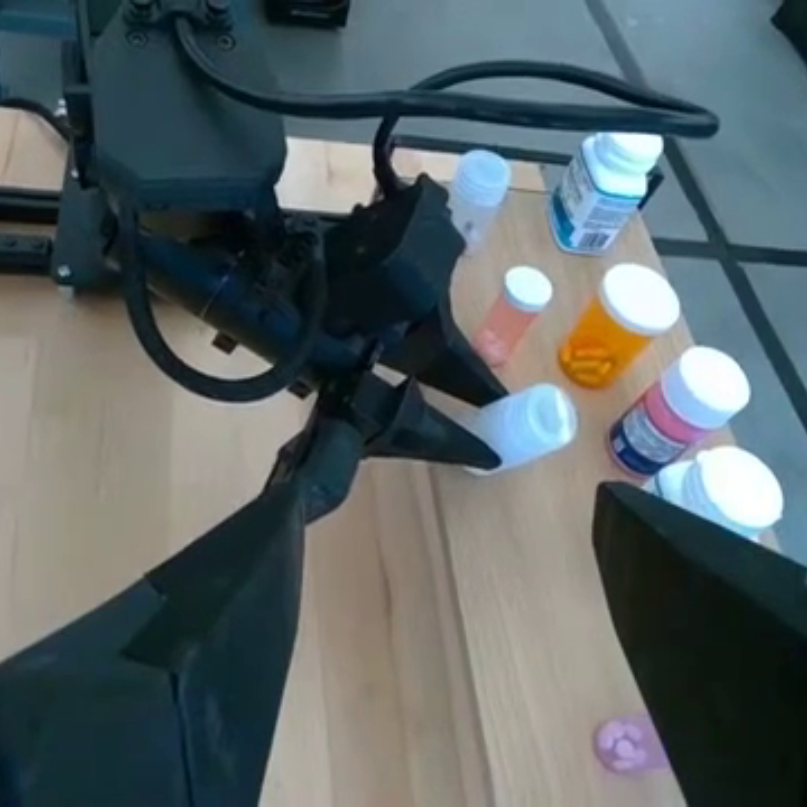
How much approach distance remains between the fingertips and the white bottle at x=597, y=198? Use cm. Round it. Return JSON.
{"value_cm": 37}
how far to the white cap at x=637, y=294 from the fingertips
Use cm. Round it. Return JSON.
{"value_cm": 32}
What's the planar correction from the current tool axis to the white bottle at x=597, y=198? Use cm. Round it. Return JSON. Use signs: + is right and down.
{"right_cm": 12, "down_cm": -1}
